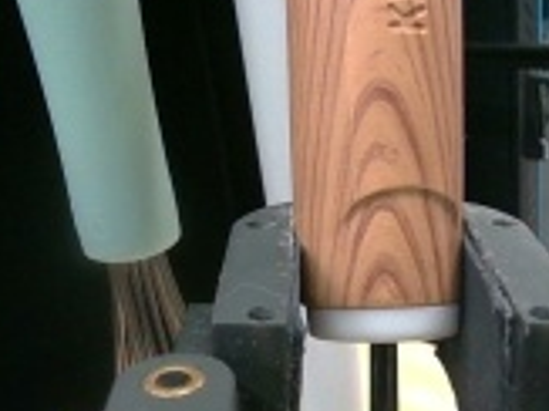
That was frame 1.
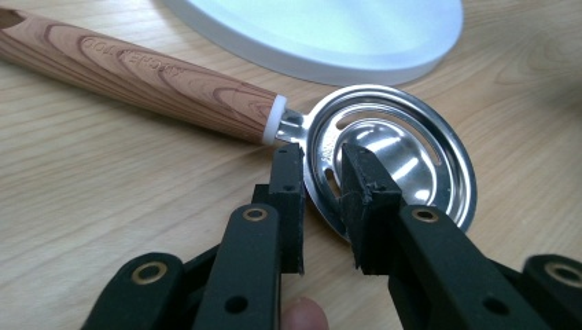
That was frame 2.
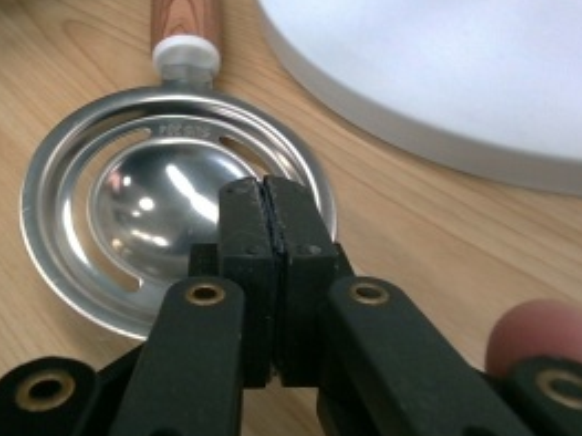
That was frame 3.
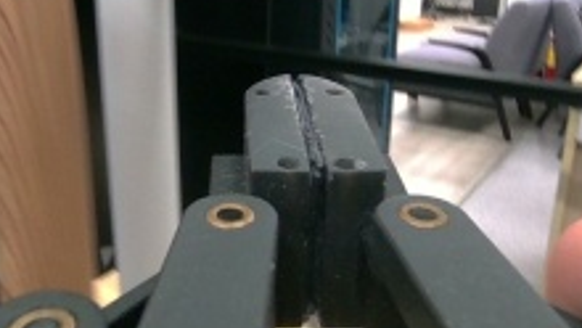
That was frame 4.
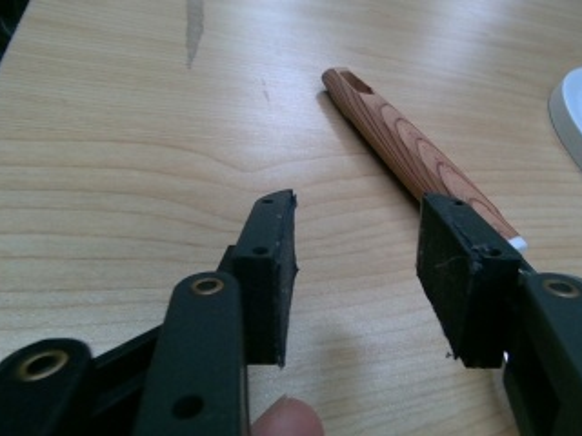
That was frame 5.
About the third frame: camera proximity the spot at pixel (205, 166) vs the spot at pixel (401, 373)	The spot at pixel (401, 373).
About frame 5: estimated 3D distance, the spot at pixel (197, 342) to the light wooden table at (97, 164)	105 mm.
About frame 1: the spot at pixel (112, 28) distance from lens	150 mm.
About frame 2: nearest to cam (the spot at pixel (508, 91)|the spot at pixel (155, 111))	The spot at pixel (155, 111).
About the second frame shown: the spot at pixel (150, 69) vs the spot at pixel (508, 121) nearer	The spot at pixel (150, 69).
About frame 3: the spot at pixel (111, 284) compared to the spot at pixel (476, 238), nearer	The spot at pixel (111, 284).
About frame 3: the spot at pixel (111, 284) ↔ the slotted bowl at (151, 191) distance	23 mm.
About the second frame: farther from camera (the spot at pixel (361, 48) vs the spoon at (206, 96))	The spot at pixel (361, 48).
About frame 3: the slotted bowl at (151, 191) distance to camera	105 mm.
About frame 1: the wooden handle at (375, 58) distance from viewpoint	94 mm.
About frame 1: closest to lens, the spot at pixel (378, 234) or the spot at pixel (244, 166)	The spot at pixel (378, 234).
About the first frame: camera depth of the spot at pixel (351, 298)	93 mm.
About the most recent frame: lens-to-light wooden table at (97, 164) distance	141 mm.
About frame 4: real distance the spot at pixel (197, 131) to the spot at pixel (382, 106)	773 mm.
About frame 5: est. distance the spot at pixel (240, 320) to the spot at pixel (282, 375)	53 mm.
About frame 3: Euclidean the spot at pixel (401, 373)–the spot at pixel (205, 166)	67 mm.
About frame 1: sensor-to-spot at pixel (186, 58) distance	1382 mm.
